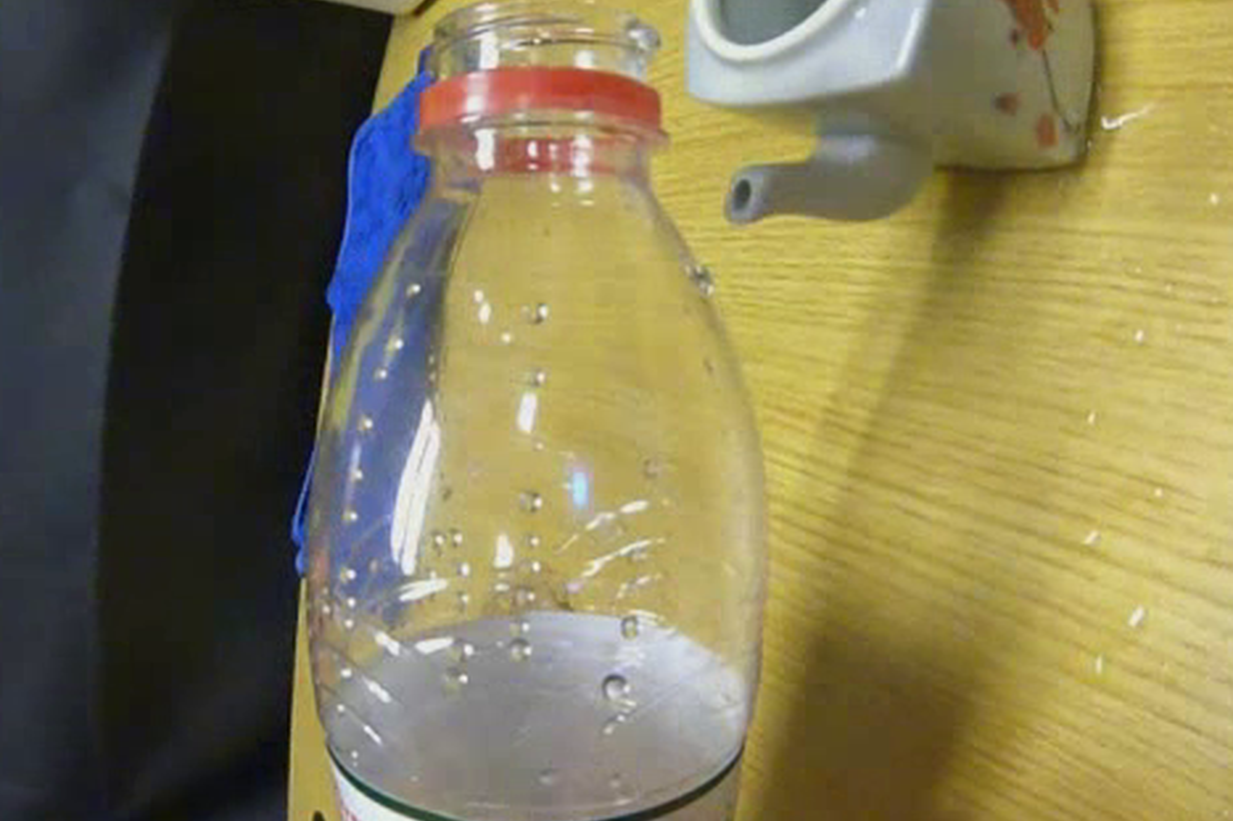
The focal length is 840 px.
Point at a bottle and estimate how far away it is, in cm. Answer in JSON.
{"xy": [534, 502], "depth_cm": 8.8}
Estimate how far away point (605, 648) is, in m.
0.090
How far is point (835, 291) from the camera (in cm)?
18.3
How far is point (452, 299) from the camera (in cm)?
8.9
